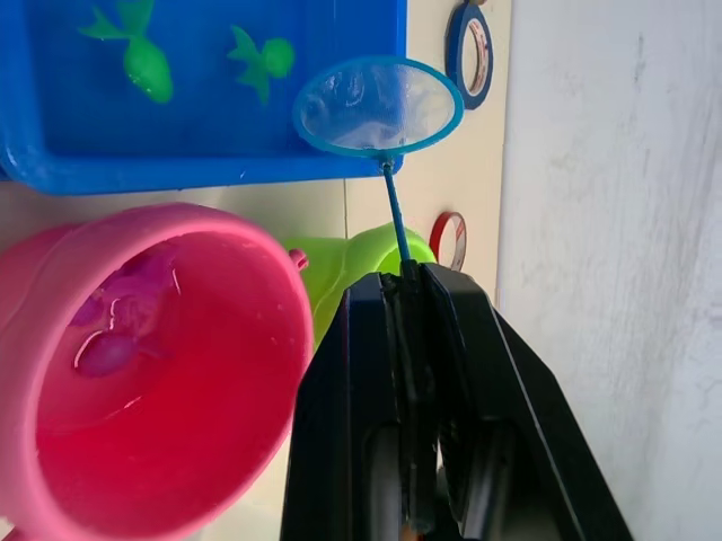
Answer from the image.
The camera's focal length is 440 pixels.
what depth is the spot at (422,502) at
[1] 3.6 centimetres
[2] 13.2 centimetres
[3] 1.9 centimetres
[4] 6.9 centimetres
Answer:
4
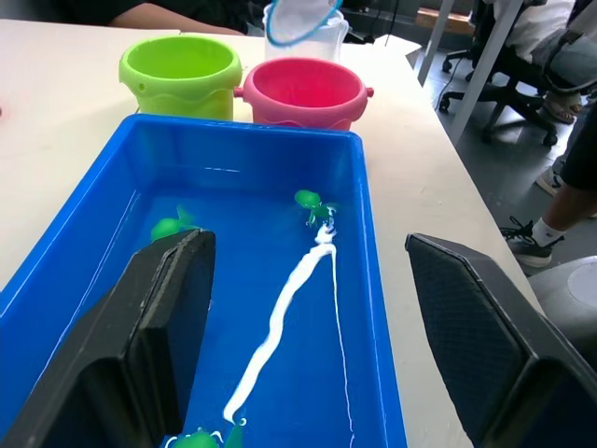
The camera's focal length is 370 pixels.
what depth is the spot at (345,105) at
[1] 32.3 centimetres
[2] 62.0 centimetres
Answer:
1
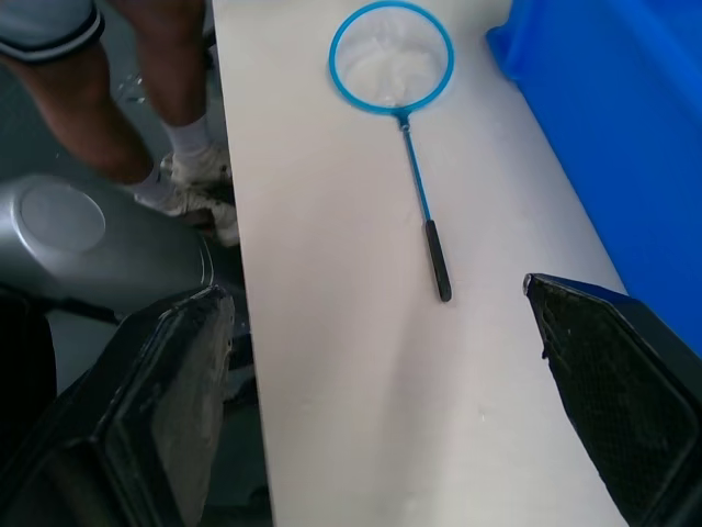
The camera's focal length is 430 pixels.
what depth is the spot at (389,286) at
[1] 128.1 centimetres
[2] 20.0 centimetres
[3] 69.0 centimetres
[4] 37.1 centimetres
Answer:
2
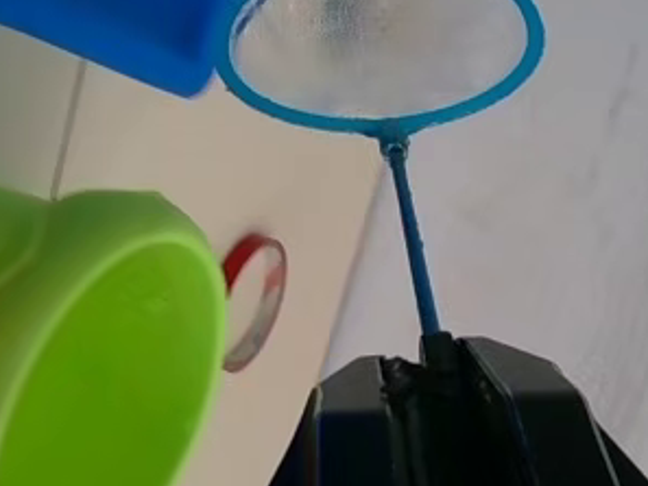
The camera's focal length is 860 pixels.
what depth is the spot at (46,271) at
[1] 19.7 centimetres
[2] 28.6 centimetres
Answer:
1
